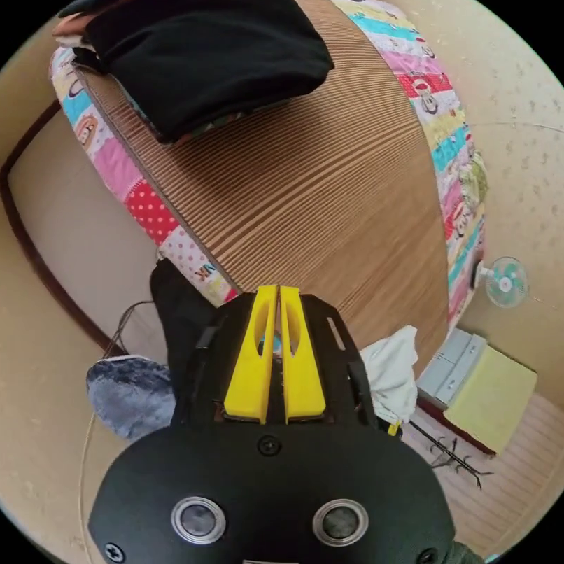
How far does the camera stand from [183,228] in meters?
0.285

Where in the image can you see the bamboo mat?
(332, 194)

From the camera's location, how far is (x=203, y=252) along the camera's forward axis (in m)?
0.306

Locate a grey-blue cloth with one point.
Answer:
(125,386)

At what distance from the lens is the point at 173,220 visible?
274 mm

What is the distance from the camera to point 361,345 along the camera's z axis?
58.2cm

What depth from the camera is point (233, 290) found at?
0.342 meters

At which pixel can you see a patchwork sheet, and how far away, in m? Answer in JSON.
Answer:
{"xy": [150, 208], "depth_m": 0.261}
